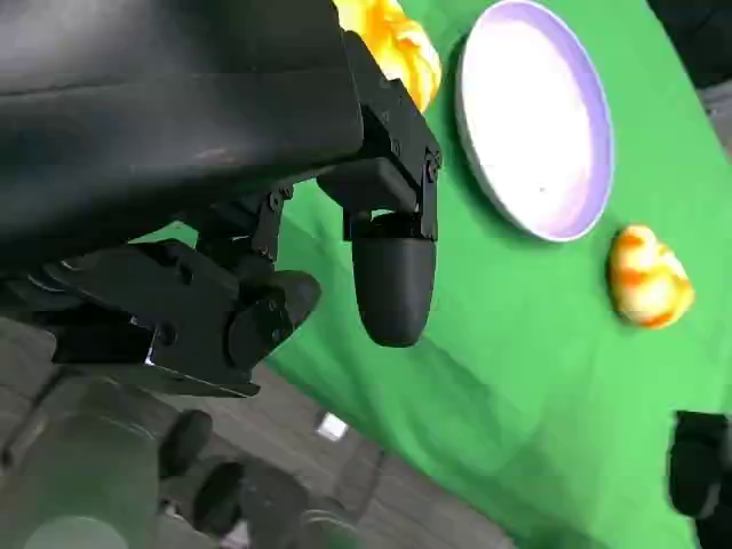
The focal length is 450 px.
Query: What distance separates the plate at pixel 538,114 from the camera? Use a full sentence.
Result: The depth of the plate at pixel 538,114 is 39.3 centimetres.
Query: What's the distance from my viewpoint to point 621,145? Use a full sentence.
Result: Relative to the camera, point 621,145 sits at a depth of 48.0 centimetres.
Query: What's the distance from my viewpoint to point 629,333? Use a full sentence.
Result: Seen from the camera, point 629,333 lies at a depth of 44.8 centimetres.
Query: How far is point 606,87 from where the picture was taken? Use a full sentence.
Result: Point 606,87 is at a depth of 47.5 centimetres.
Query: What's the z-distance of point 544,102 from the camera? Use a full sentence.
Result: In camera coordinates, point 544,102 has a depth of 39.9 centimetres.
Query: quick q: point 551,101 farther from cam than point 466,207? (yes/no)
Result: yes
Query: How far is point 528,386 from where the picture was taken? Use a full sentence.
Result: The distance between the camera and point 528,386 comes out to 35.4 centimetres.
